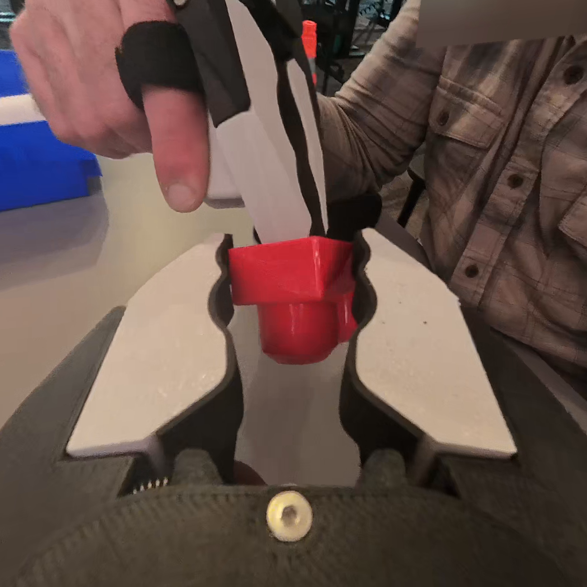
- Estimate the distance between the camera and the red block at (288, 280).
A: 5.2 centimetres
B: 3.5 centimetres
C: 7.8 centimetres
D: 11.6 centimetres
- D
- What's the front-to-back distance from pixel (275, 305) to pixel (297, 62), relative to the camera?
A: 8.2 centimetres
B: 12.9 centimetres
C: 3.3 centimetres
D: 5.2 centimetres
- C
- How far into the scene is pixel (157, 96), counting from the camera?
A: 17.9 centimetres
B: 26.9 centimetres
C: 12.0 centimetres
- C
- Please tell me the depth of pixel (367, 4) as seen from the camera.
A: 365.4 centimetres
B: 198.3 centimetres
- A
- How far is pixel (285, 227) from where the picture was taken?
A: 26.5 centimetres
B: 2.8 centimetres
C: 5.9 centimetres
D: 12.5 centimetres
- D
